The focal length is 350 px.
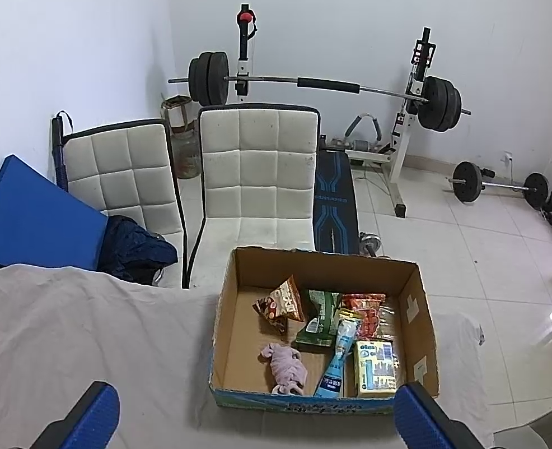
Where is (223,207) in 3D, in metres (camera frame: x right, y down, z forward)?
(-0.192, -0.065, 1.243)

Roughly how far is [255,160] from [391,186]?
1.30 m

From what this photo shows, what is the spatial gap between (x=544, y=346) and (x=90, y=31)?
2560mm

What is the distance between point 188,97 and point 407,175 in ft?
5.18

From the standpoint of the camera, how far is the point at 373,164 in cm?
238.9

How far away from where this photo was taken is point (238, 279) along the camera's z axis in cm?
63.1

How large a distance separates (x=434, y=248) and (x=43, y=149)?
1.91 metres

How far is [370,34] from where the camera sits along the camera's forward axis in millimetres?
1795

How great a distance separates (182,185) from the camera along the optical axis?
6.764ft

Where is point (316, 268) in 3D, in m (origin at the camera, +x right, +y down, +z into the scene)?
(0.071, 0.076, 0.601)

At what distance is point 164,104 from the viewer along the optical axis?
1.94 m

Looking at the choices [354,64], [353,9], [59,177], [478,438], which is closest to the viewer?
[478,438]

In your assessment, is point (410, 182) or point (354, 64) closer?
point (354, 64)

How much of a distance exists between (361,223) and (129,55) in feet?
4.95

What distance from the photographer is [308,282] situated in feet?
2.05

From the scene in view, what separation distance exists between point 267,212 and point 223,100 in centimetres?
87.5

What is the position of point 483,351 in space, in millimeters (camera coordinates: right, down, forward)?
(1000, 548, 1324)

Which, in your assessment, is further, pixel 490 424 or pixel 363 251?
pixel 363 251

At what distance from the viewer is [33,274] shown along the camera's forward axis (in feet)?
2.04

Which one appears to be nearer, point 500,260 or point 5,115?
point 5,115

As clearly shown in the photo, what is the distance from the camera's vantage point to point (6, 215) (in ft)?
2.25

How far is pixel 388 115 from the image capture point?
6.844 ft

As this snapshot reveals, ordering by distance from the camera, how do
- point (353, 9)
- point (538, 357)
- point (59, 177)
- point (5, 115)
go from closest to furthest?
point (5, 115) < point (59, 177) < point (538, 357) < point (353, 9)
